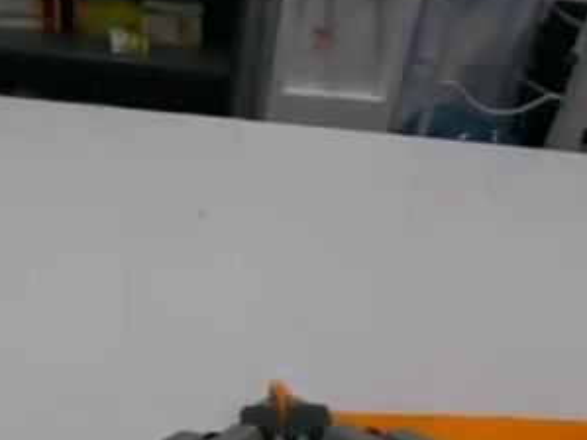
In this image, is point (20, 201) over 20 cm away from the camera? yes
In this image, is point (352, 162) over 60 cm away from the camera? no
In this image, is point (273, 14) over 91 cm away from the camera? yes
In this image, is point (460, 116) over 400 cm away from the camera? no
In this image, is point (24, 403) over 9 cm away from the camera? yes
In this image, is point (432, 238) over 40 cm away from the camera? no
